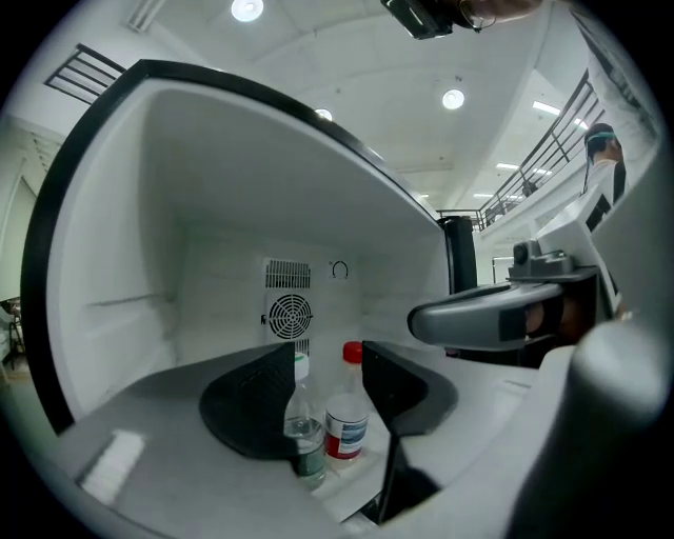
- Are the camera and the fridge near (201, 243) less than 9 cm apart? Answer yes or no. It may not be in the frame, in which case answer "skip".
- no
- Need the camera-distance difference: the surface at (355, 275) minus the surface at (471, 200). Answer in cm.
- about -564.9 cm
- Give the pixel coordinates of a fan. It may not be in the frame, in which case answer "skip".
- (290, 314)
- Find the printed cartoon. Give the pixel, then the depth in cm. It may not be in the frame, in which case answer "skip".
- skip
